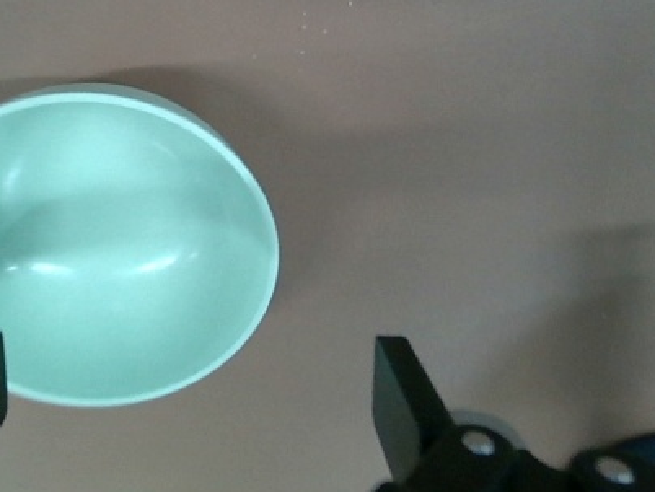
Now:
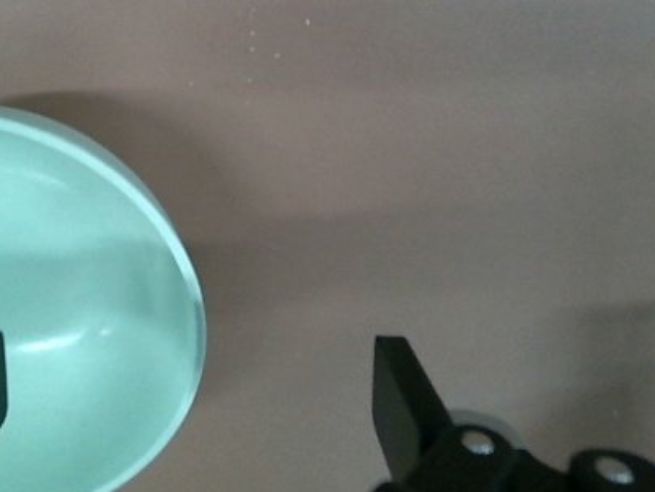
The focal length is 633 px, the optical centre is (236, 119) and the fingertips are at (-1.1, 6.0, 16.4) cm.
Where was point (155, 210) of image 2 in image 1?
[227, 149]
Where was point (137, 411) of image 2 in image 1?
[219, 316]
